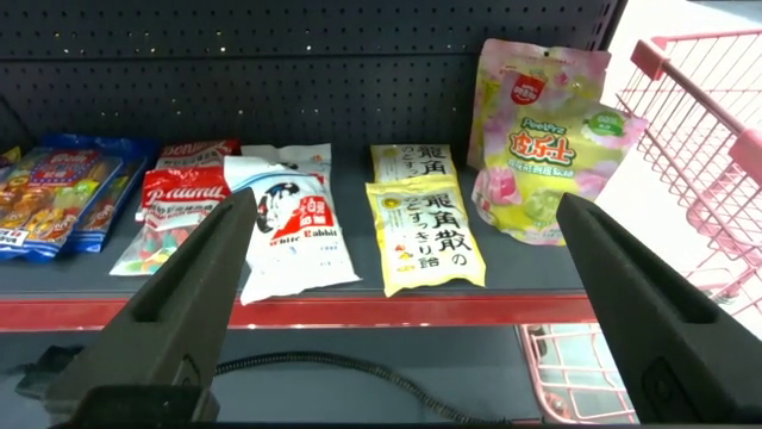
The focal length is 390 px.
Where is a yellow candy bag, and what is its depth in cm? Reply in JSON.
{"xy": [426, 243], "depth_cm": 47.3}
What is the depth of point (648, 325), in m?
0.085
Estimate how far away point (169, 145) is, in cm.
60.2
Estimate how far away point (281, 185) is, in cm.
47.2
